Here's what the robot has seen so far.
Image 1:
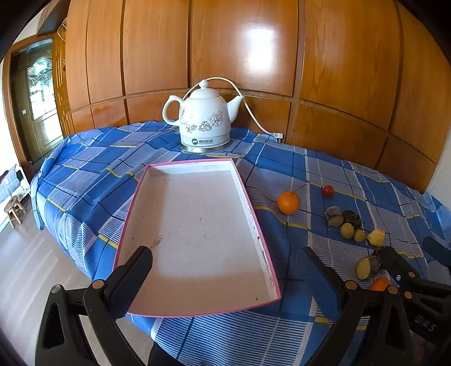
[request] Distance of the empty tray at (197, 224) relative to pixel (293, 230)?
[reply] Roughly 15.0 cm.
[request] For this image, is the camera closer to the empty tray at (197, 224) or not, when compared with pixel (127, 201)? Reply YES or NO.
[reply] YES.
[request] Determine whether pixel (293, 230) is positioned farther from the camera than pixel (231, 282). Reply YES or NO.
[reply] YES.
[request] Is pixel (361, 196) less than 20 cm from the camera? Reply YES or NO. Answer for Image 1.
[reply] NO.
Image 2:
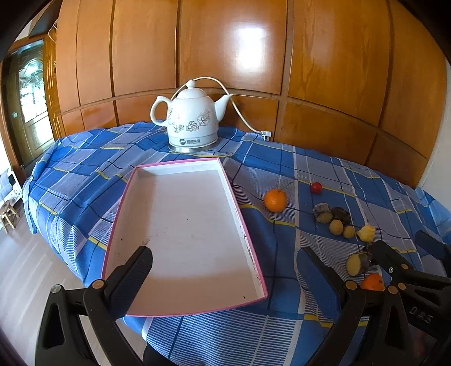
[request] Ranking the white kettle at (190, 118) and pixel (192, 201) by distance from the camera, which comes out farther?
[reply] Looks like the white kettle at (190, 118).
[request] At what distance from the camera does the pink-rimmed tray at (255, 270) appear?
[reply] Around 18.3 cm.
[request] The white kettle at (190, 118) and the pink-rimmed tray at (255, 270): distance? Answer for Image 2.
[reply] Somewhere around 37.2 cm.
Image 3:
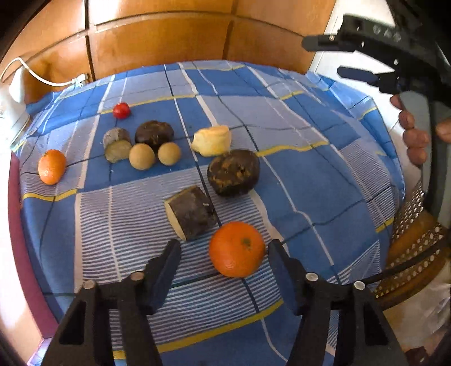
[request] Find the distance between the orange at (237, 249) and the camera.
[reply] About 10.2 cm.
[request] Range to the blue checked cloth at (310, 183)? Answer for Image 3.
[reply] 18.3 cm, roughly.
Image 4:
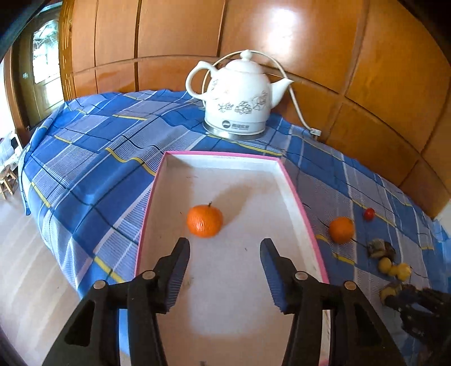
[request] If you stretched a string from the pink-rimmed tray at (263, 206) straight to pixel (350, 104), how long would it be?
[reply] They're about 42.9 cm apart.
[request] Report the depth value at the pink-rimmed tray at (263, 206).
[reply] Maybe 23.6 cm.
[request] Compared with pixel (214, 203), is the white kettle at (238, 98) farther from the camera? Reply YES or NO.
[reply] YES.
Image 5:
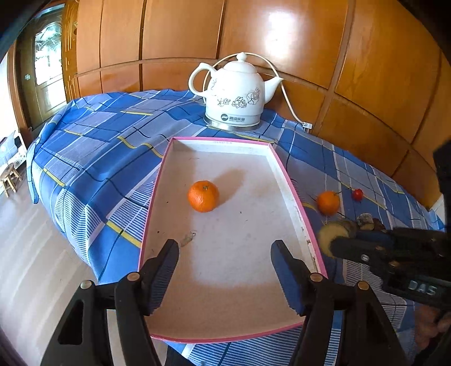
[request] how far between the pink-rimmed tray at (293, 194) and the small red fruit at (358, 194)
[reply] 19.8 cm or so.
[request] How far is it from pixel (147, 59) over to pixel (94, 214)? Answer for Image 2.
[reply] They're about 62.4 cm apart.
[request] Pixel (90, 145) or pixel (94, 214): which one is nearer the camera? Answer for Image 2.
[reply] Pixel (94, 214) is closer.
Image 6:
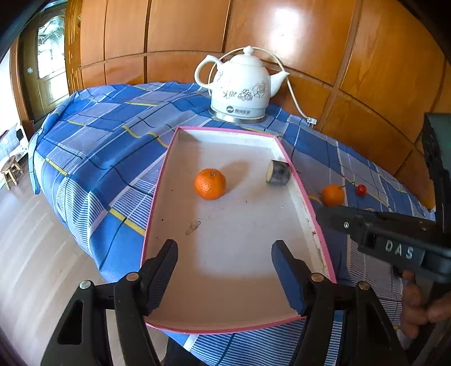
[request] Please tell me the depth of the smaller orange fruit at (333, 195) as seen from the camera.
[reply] Its depth is about 23.3 cm.
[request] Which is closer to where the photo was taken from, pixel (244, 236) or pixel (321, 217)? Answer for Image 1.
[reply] Pixel (244, 236) is closer to the camera.
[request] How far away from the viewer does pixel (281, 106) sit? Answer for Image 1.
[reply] 49.5 cm or so.
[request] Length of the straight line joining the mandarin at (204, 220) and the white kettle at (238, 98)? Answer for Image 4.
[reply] Straight line: 24.8 cm.
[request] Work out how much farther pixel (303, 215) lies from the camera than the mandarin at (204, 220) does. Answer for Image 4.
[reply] 2.8 cm, approximately.
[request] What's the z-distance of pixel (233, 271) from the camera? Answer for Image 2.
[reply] Its depth is about 20.3 cm.
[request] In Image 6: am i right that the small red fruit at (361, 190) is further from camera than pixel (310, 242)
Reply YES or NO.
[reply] YES.
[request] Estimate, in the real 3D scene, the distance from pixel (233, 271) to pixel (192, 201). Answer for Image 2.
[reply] Straight line: 14.4 cm.
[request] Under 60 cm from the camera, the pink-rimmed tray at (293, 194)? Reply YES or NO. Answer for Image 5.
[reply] YES.
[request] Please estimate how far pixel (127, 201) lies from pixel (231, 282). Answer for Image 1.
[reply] 24.4 cm or so.
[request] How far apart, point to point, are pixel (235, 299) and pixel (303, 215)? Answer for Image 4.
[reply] Around 12.8 cm, point to point.
